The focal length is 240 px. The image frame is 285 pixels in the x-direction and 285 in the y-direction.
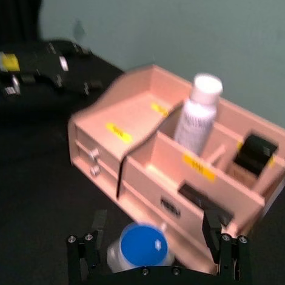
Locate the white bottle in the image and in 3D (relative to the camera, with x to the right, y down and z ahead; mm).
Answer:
(198,115), at (68, -32, 289)

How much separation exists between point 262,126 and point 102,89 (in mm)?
412

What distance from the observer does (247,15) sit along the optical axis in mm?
441

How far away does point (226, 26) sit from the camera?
0.474 m

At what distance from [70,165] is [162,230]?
18.8 centimetres

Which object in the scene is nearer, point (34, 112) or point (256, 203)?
point (256, 203)

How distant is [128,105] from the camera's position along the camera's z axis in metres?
0.420

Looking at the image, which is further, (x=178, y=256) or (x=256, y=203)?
(x=178, y=256)

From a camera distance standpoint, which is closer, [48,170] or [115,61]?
[48,170]

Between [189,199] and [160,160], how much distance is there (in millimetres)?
71

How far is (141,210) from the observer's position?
34.4 centimetres

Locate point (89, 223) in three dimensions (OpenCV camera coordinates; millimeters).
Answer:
(-72, 110, 327)

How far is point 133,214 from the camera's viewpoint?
34.3 cm

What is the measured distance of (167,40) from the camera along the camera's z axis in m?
0.584

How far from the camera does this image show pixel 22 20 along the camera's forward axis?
869mm

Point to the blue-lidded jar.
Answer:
[137,247]

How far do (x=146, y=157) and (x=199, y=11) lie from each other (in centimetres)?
35.6

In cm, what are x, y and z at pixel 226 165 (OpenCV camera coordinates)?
(12.2, 3.4, 34.5)

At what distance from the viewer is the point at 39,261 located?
0.283 meters
